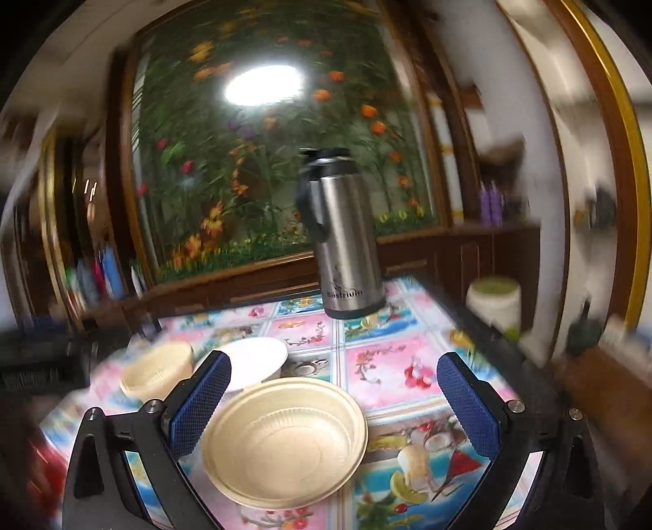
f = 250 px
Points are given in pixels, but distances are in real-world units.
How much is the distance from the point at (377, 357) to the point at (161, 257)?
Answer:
60.4in.
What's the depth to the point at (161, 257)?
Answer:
51.8in.
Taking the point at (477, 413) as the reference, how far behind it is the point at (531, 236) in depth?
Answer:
39.2in.
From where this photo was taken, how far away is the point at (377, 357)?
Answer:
12.8in.
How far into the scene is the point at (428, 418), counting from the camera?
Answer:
8.1in.
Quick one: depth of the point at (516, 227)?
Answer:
41.3in.
